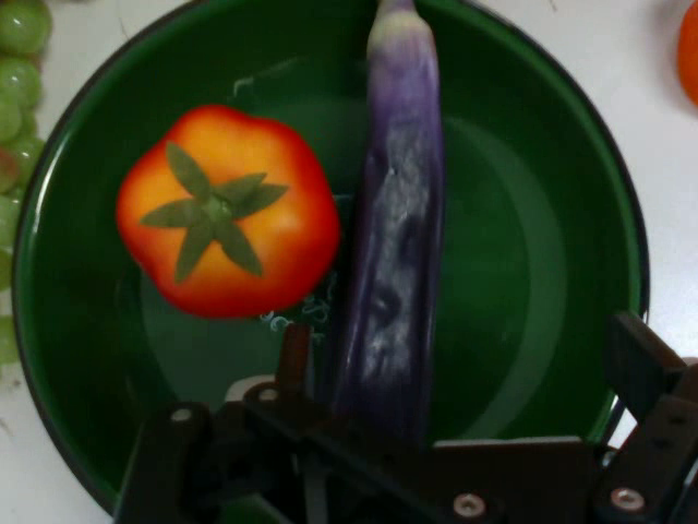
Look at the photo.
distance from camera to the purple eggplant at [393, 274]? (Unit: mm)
213 mm
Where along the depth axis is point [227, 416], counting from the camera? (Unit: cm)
13.5 cm
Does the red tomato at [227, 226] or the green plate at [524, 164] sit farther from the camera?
The green plate
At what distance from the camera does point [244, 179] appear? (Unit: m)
0.206 m
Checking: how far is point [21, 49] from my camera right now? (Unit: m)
0.245 m
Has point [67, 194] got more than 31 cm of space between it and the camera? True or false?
False
